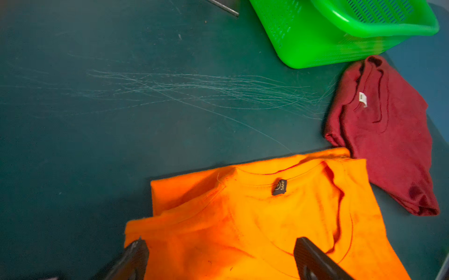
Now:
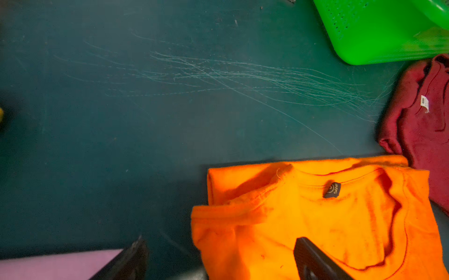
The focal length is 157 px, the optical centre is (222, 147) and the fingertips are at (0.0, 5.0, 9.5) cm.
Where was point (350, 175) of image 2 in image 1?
[297, 170]
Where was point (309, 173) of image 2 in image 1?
[258, 173]
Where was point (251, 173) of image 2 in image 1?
[197, 180]
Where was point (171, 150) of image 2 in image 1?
[112, 167]
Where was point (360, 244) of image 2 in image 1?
[310, 234]
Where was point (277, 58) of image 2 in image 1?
[223, 68]
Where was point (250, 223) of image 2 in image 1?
[191, 231]
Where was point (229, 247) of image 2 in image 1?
[170, 258]
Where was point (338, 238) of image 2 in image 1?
[289, 232]
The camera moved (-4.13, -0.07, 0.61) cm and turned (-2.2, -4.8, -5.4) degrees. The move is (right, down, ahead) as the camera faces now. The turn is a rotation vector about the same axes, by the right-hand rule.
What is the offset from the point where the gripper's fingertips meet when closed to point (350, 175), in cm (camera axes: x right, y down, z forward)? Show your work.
Same point in image 1: (297, 170)
Lens distortion: small
Without the rotation = (297, 170) rotated by (2.2, 4.8, 5.4) degrees = (311, 173)
Parallax in x = 311 - 350 = -39 px
Pixels from centre = 311 - 222 = 89 px
Depth = (focal length * move right - pixels from centre * move ahead) / parallax = (157 * (-4.13) - 89 * 0.61) / (-39) = (-648.41 - 54.29) / (-39) = -702.7 / (-39) = 18.0 cm
Right of the camera ~ 14.7 cm
Down from the camera ~ 2.9 cm
From the fingertips = (right, down, depth) - fingertips = (14.7, 2.9, 18.0) - (0.0, 5.0, 9.5) = (14.7, -2.1, 8.5) cm
Between the fingers? no
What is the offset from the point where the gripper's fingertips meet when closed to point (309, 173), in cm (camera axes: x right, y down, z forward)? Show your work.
Same point in image 1: (258, 173)
Lens distortion: small
Without the rotation = (258, 173) rotated by (2.2, 4.8, 5.4) degrees = (269, 171)
Parallax in x = 269 - 309 = -40 px
Pixels from centre = 269 - 222 = 47 px
Depth = (focal length * move right - pixels from centre * move ahead) / parallax = (157 * (-4.13) - 47 * 0.61) / (-40) = (-648.41 - 28.67) / (-40) = -677.08 / (-40) = 16.9 cm
Right of the camera ~ 9.4 cm
Down from the camera ~ 2.6 cm
From the fingertips = (right, down, depth) - fingertips = (9.4, 2.6, 16.9) - (0.0, 5.0, 9.5) = (9.4, -2.4, 7.4) cm
Between the fingers? no
